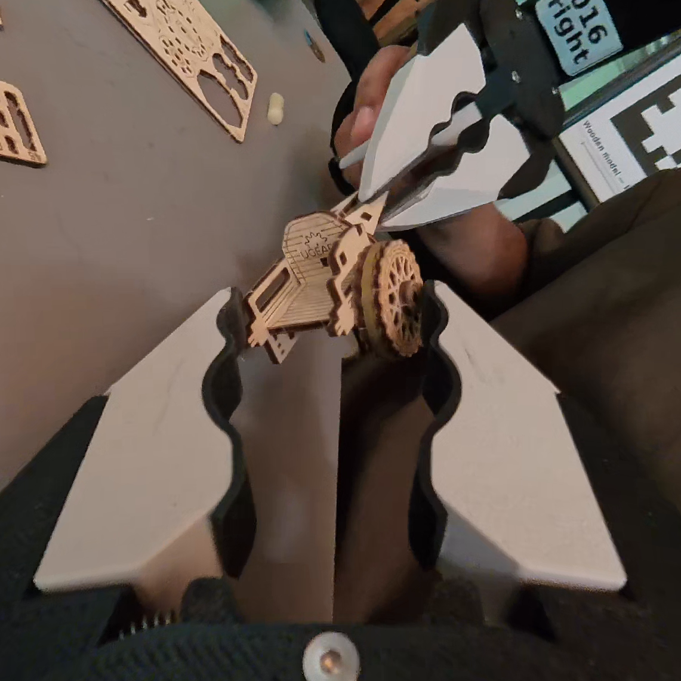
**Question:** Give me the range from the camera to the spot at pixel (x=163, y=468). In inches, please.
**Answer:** 3.0 inches.

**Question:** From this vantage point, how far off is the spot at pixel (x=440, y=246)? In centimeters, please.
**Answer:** 39.5 centimeters.

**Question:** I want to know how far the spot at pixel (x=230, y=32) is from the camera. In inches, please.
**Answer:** 12.5 inches.

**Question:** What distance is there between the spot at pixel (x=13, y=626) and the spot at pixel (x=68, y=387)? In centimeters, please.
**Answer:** 8.2 centimeters.

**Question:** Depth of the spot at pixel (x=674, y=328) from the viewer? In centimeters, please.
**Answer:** 25.9 centimeters.

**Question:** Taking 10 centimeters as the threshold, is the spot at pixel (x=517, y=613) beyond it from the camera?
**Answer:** Nope.

